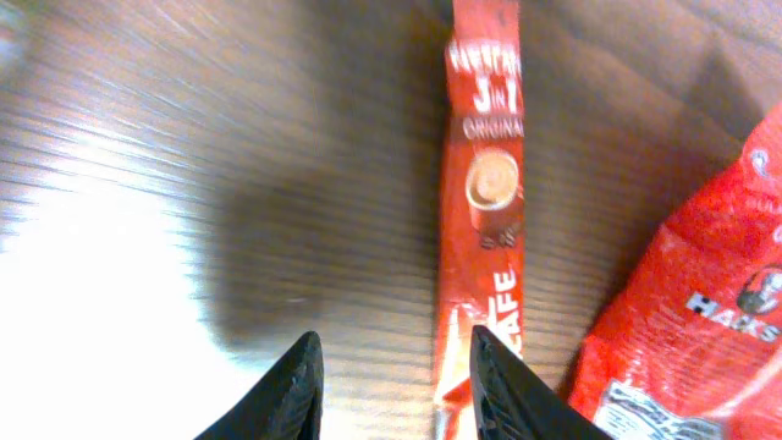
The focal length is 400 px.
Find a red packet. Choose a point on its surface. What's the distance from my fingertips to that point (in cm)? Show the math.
Where the fingertips would meet: at (386, 364), depth ≈ 9.5 cm
Red packet: at (482, 197), depth ≈ 10.3 cm
Ahead = object depth - fingertip depth = 10.3 - 9.5 = 0.8 cm
Right of the fingertips ≈ 2.5 cm
Down from the fingertips ≈ -4.0 cm
Distance = √(ahead² + right² + down²) = √(0.8² + 2.5² + (-4.0)²) = 4.8 cm
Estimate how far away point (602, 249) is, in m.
0.143
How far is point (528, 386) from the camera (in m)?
0.065
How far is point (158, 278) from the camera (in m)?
0.097
